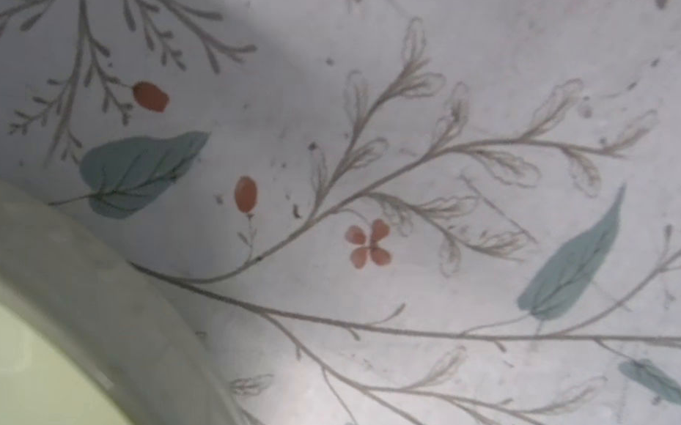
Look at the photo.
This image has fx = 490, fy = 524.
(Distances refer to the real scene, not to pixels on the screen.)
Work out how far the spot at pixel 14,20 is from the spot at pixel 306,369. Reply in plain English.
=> Roughly 4.2 in.
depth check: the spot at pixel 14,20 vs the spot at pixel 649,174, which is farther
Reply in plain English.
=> Probably the spot at pixel 649,174.
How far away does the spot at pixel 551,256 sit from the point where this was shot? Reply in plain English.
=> Roughly 5.3 in from the viewpoint.
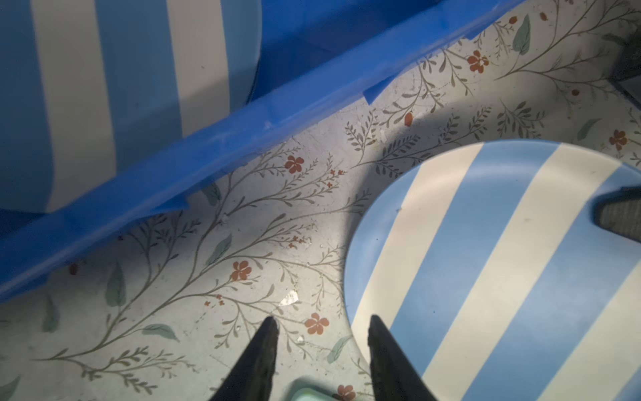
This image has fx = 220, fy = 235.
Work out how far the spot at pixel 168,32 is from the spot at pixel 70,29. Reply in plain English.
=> Roughly 1.9 in.
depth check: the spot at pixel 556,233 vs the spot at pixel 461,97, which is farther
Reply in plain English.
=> Probably the spot at pixel 461,97.
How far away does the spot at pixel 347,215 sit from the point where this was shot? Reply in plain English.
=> Roughly 7.3 in from the viewpoint.
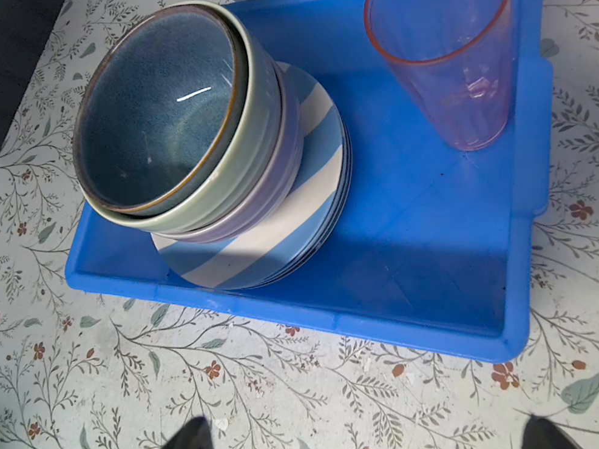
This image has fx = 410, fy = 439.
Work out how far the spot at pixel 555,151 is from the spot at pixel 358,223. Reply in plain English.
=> Roughly 6.7 in.
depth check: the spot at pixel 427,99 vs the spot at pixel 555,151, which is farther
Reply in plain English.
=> Probably the spot at pixel 555,151.
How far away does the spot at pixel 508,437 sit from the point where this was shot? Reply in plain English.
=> Roughly 10.5 in from the viewpoint.
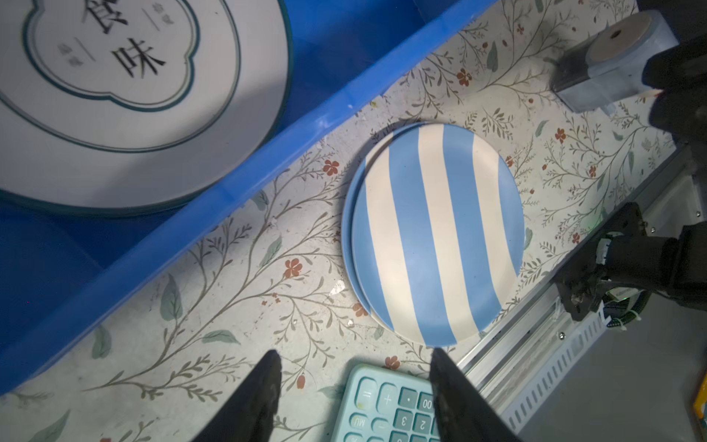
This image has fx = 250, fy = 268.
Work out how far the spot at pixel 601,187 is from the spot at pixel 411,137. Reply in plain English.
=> Roughly 12.6 in.
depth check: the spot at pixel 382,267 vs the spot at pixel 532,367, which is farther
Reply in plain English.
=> Probably the spot at pixel 532,367.
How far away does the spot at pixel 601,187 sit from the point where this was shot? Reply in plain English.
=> Roughly 13.9 in from the viewpoint.
